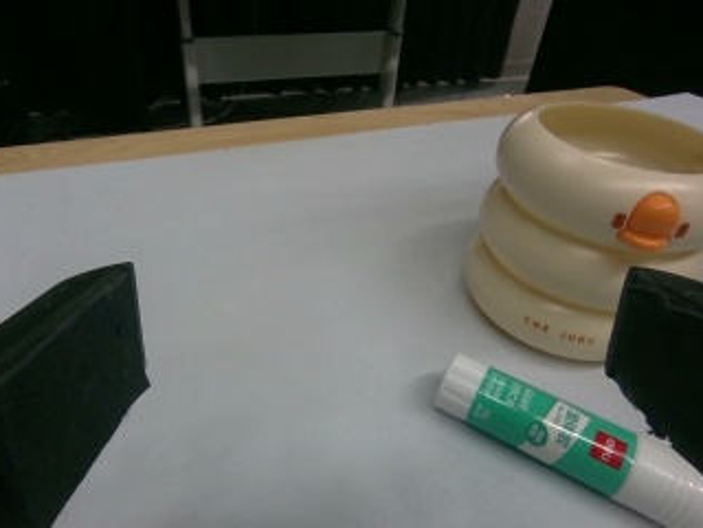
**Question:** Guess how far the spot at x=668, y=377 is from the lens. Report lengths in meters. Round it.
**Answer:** 0.08 meters

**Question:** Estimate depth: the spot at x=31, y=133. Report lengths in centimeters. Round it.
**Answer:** 167 centimeters

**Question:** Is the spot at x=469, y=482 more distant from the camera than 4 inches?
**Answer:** yes

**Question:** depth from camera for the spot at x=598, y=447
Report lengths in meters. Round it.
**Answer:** 0.18 meters

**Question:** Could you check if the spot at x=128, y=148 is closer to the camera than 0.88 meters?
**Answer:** yes

